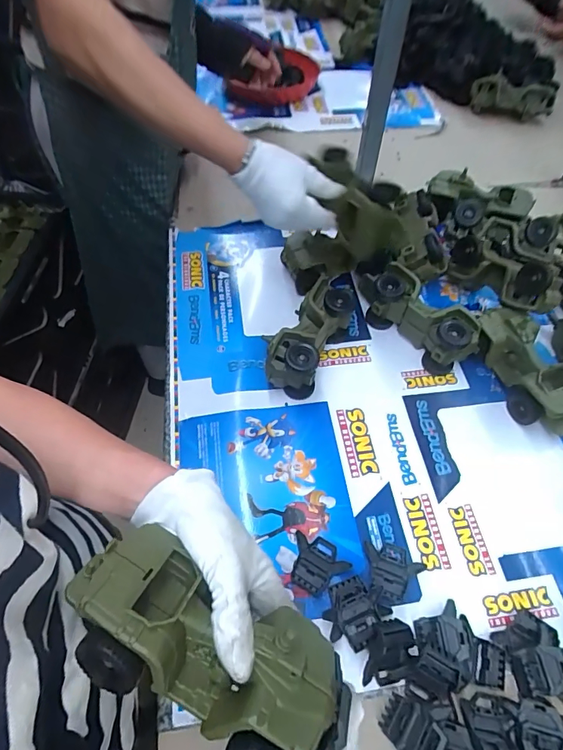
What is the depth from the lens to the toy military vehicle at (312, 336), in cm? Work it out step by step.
Edge pixels: (348, 285), (288, 396)
Actual size across the line of sight ≈ 18.1 cm
Size in pixels = √((348 - 288)² + (396 - 285)²) = 126 px
Focal length ≈ 430 px
Distance = focal length · actual size / size in pixels = 430 · 18.1 / 126 = 61.8 cm
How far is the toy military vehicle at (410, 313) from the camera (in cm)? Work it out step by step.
Edge pixels: (358, 274), (463, 360)
Actual size across the line of sight ≈ 20.4 cm
Size in pixels = √((463 - 358)² + (360 - 274)²) = 136 px
Distance = focal length · actual size / size in pixels = 430 · 20.4 / 136 = 64.5 cm
